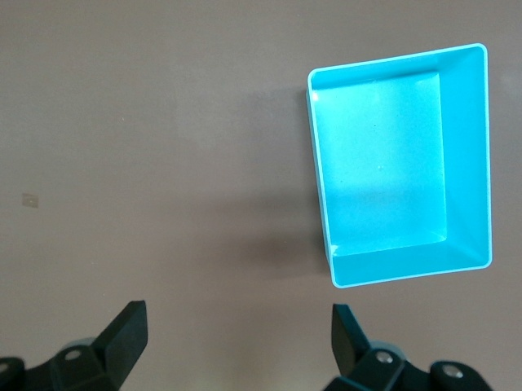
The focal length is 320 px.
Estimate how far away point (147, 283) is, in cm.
58.9
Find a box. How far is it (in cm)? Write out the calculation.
Location: (466, 146)
Edge pixels: (317, 177), (489, 156)
Size in pixels = √((489 − 317)² + (177 − 156)²) = 173 px
Real size ≈ 24.4 cm
Distance from the camera = focal length × real size / size in pixels = 320 × 24.4 / 173 = 45.1 cm
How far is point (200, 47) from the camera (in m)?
0.518
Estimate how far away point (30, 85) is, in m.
0.531
